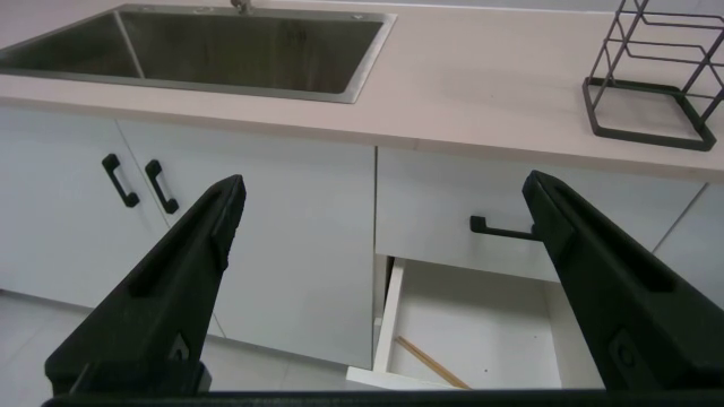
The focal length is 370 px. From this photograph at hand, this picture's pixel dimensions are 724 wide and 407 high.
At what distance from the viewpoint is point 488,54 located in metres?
0.645

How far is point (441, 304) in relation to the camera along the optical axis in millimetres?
744

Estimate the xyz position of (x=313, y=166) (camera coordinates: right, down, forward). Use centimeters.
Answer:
(-6.1, -6.0, 51.7)

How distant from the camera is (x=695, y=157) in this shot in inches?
15.86

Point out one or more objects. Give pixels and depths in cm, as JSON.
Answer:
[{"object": "thin stick", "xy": [428, 362], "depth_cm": 66.1}, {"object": "drawer", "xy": [475, 328], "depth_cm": 70.7}]

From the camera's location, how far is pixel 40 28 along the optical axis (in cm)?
82.3

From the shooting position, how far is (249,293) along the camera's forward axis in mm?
785

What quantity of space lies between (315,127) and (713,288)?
60.0cm

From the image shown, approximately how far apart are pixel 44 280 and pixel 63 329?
7.84 inches

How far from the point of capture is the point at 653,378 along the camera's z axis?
0.073 m

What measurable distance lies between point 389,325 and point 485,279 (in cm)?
31.1

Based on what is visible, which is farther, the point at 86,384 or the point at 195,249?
the point at 195,249

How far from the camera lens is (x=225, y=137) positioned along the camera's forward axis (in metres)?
0.513

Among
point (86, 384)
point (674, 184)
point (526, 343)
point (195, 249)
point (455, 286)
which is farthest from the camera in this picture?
point (455, 286)

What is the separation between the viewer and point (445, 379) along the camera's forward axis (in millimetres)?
640

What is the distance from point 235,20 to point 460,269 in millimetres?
759

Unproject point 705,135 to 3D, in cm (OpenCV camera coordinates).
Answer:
(40.1, -8.6, 41.9)

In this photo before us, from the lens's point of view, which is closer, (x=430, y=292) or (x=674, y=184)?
(x=674, y=184)
